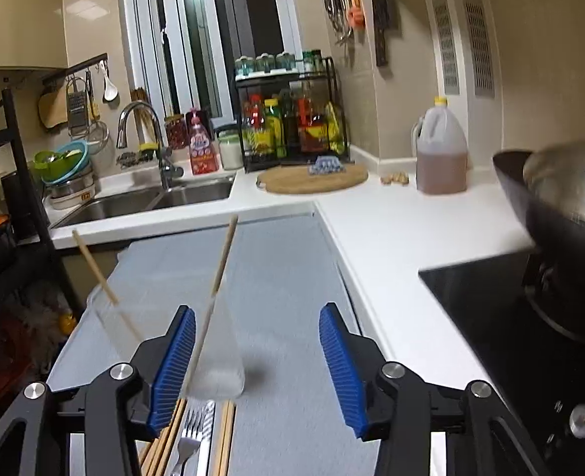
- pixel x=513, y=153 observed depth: 37.9cm.
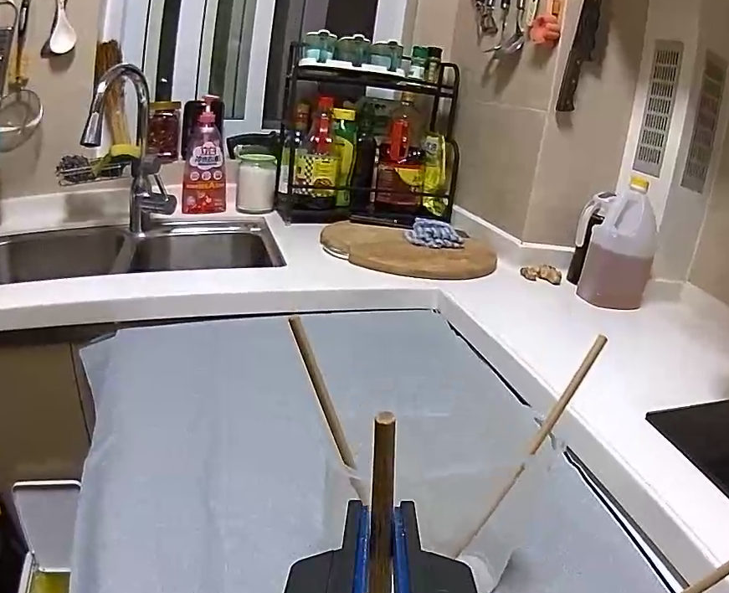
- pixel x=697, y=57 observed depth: 76.9cm.
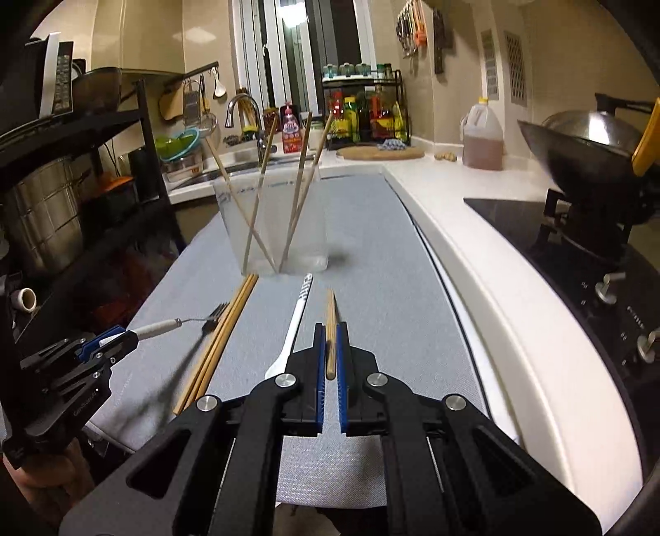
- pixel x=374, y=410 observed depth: 6.9cm.
